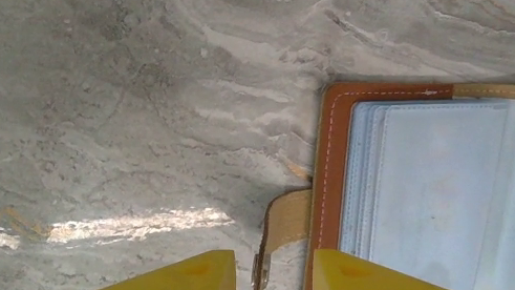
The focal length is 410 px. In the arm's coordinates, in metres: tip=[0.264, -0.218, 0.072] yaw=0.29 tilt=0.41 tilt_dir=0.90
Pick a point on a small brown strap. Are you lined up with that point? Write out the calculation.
Small brown strap: at (287, 213)
Spot straight below the gripper: (219, 182)
Error right in the image ≈ 0.026 m
Error up in the image ≈ -0.015 m
Image right, in the arm's axes = (cos(yaw), sin(yaw)) = (cos(0.29), sin(0.29)) = (0.958, 0.286)
Image up, in the arm's axes = (-sin(yaw), cos(yaw)) = (-0.286, 0.958)
Move = error right × image right + error up × image up = 0.026 × (0.958, 0.286) + (-0.015) × (-0.286, 0.958) = (0.029, -0.007) m
New position = tip + move = (0.264, -0.218) + (0.029, -0.007) = (0.293, -0.225) m
Distance to move = √(0.029² + (-0.007)²) = 0.030 m
Lined up (within 0.02 m)? 0.030 ≥ 0.02, so no
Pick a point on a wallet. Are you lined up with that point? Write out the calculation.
Wallet: at (463, 187)
Spot straight below the gripper: (219, 182)
Error right in the image ≈ 0.099 m
Error up in the image ≈ -0.011 m
Image right, in the arm's axes = (cos(yaw), sin(yaw)) = (cos(0.29), sin(0.29)) = (0.958, 0.286)
Image up, in the arm's axes = (-sin(yaw), cos(yaw)) = (-0.286, 0.958)
Move = error right × image right + error up × image up = 0.099 × (0.958, 0.286) + (-0.011) × (-0.286, 0.958) = (0.098, 0.018) m
New position = tip + move = (0.264, -0.218) + (0.098, 0.018) = (0.362, -0.200) m
Distance to move = √(0.098² + 0.018²) = 0.100 m
Lined up (within 0.02 m)? 0.100 ≥ 0.02, so no
